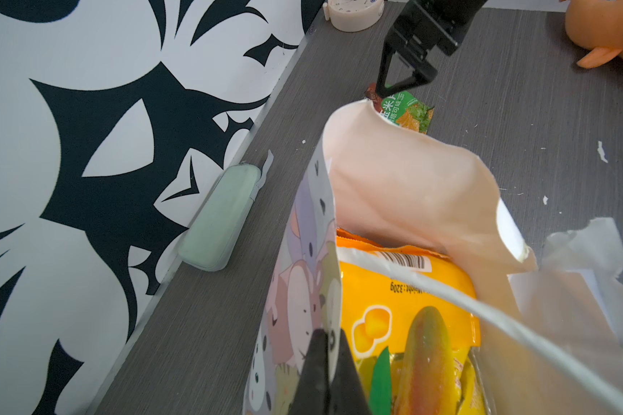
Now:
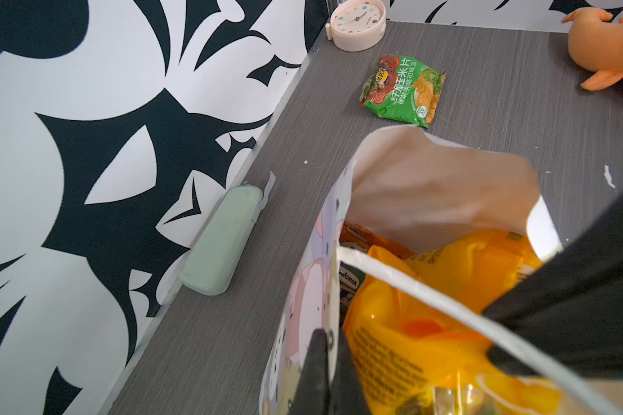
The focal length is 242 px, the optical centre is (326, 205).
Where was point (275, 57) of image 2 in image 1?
[272, 36]
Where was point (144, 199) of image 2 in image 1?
[142, 174]
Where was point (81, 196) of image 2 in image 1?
[79, 168]
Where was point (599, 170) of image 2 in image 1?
[593, 146]
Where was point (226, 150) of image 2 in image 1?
[224, 129]
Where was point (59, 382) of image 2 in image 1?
[61, 355]
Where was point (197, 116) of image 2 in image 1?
[194, 92]
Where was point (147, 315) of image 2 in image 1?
[147, 293]
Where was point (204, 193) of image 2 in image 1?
[202, 172]
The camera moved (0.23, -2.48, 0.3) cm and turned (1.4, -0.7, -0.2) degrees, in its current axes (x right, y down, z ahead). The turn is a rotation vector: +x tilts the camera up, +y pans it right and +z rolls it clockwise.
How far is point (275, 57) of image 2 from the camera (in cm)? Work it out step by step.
In image 1: (272, 36)
Lens distortion: small, but non-square pixels can throw off triangulation
Depth by eye ≈ 51.6 cm
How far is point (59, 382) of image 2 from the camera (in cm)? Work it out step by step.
In image 1: (61, 355)
Lens distortion: small, but non-square pixels can throw off triangulation
Depth by eye ≈ 32.3 cm
